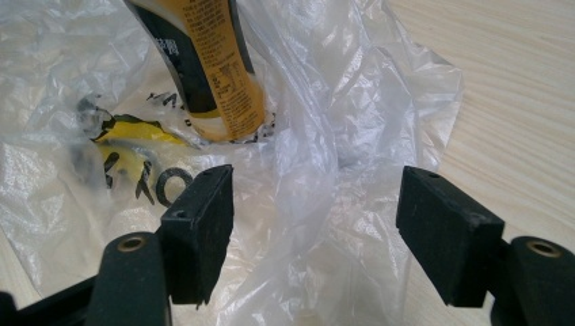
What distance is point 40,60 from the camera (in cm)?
31.1

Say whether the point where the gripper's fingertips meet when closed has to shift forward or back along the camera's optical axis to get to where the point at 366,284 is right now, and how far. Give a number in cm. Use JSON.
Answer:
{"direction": "forward", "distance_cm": 2.5}

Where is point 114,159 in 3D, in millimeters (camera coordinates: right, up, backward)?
(-120, 2, -204)

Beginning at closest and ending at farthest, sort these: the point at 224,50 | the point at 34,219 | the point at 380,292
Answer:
the point at 380,292
the point at 224,50
the point at 34,219

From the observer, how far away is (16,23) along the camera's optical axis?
0.36 meters

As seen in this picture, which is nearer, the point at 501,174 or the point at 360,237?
the point at 360,237

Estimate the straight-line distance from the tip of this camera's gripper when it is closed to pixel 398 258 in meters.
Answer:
0.07

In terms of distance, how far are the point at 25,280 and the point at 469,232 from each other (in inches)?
9.42

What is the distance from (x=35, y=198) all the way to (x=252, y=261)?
17.2 cm

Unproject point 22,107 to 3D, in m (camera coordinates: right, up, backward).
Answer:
(-0.245, 0.051, -0.271)

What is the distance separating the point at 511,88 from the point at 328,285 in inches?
8.07

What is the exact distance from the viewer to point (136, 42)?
30.2 centimetres

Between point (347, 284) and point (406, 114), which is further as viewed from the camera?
point (406, 114)

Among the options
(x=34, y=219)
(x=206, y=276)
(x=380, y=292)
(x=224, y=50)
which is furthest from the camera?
(x=34, y=219)

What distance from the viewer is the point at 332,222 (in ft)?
0.53

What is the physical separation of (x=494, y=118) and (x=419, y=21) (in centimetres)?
12.7

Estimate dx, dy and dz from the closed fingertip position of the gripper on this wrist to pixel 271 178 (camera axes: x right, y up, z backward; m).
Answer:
(-0.019, -0.004, -0.080)

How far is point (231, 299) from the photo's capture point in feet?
0.50

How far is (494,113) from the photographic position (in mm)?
210

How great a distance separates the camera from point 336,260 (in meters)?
0.15

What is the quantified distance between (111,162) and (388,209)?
18.4 centimetres

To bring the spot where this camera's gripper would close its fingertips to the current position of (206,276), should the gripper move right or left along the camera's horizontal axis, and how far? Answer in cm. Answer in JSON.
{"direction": "left", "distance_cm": 2.9}

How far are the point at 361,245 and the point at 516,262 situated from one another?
9.1 cm

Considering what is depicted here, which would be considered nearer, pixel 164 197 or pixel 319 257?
pixel 319 257

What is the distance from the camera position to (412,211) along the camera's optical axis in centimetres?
9.1

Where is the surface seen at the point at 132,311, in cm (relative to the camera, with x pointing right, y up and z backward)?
(-2.4, -2.3, -4.6)

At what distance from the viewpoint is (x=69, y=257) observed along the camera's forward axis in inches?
7.29
